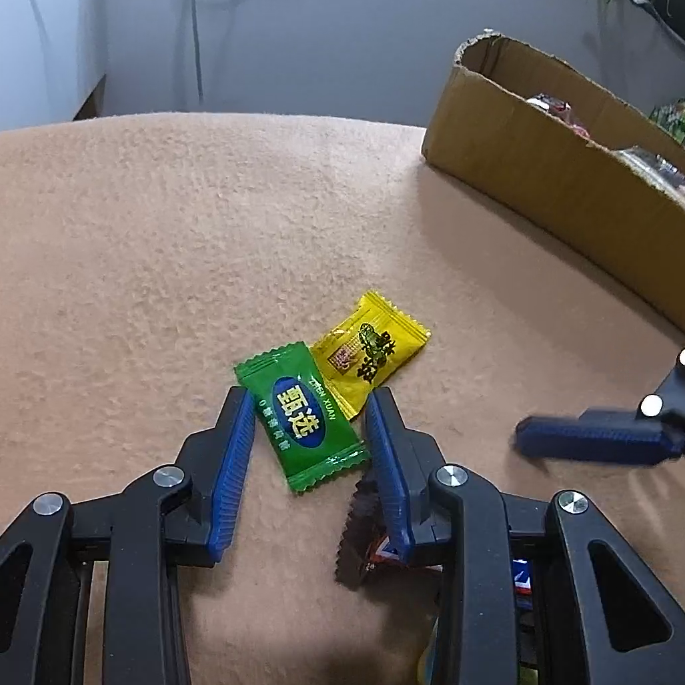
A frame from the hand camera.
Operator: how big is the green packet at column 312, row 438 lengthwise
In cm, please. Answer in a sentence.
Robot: Physically, the green packet at column 312, row 438 is about 4.2 centimetres in length.
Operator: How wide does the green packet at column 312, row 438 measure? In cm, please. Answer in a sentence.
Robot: The green packet at column 312, row 438 measures 2.2 centimetres across.
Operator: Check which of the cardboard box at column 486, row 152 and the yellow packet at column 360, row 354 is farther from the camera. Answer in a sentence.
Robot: Checking the cardboard box at column 486, row 152 against the yellow packet at column 360, row 354, the farther from the camera turns out to be the cardboard box.
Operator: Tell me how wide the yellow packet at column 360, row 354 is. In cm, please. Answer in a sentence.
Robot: To grasp the yellow packet at column 360, row 354, the gripper must open about 2.3 centimetres.
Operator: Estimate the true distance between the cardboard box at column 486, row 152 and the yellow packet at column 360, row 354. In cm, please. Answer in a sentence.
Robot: The real-world distance between the cardboard box at column 486, row 152 and the yellow packet at column 360, row 354 is approximately 13.2 centimetres.
